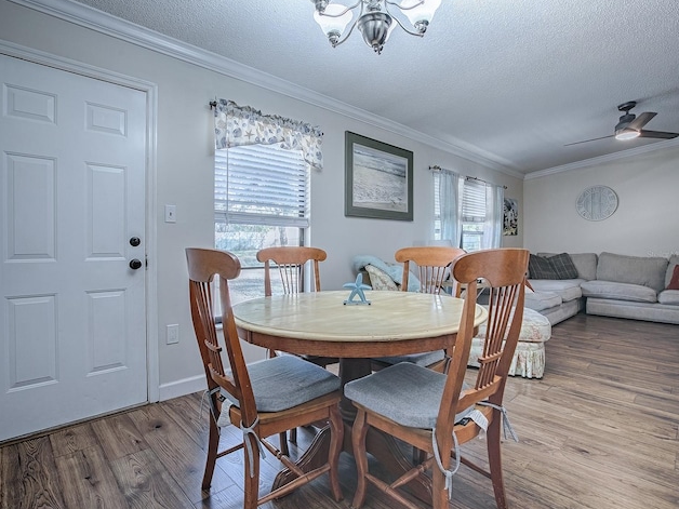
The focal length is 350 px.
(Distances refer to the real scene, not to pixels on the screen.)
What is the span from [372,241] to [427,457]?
2.42 meters

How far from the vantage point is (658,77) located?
2.83 meters

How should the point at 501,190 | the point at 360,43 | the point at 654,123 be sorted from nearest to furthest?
the point at 360,43 → the point at 654,123 → the point at 501,190

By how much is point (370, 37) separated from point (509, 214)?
5.49 meters

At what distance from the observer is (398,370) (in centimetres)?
146

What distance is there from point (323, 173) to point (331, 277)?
963 mm

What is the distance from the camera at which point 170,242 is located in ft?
7.64

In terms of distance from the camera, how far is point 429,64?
2.59 metres

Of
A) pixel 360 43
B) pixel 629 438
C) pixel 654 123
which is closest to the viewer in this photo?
pixel 629 438

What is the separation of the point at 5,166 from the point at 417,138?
371cm

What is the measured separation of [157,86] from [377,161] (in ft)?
7.08

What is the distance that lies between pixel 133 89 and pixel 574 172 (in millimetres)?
6573

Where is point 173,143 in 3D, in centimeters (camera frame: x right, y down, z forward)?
(-110, -74, 232)

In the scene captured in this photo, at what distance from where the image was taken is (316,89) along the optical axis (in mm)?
3005

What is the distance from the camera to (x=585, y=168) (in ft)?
19.2

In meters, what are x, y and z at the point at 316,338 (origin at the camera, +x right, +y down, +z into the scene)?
(-0.07, 0.26, 1.09)

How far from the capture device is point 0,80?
1.78 meters

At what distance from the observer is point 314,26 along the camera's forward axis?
85.1 inches

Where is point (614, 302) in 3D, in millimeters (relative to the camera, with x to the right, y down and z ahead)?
(3815, 659, 4808)

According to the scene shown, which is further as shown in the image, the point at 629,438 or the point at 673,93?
the point at 673,93

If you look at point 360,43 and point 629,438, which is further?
point 360,43

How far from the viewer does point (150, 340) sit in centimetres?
225

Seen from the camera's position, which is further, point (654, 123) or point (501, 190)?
point (501, 190)
